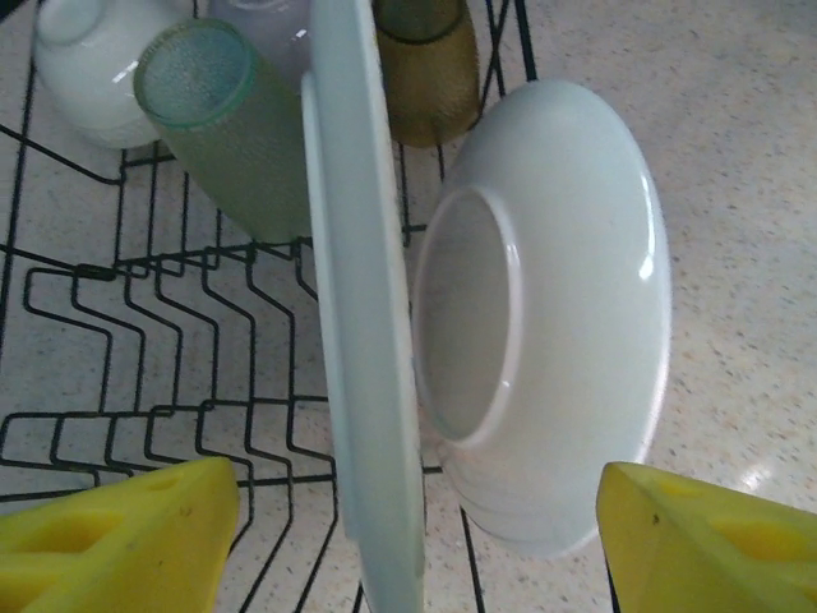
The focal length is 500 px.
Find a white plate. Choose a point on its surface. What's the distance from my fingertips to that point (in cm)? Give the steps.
Where the fingertips would meet: pixel (415, 488), depth ≈ 9.3 cm
White plate: pixel (543, 296), depth ≈ 15.8 cm
Ahead = object depth − fingertip depth = 15.8 − 9.3 = 6.5 cm
Right of the fingertips ≈ 4.2 cm
Down from the fingertips ≈ -3.7 cm
Straight-line distance = √(ahead² + right² + down²) = √(6.5² + 4.2² + (-3.7)²) = 8.6 cm
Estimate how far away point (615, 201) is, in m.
0.14
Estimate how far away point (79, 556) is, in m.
0.06
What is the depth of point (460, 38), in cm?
26.1
